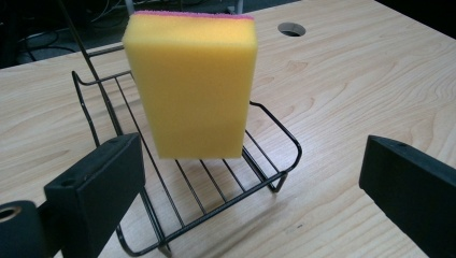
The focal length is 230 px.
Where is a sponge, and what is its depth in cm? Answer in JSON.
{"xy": [194, 81], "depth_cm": 13.5}
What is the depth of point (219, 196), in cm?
21.7
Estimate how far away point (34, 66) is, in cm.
31.6
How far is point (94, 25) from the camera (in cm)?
152.7
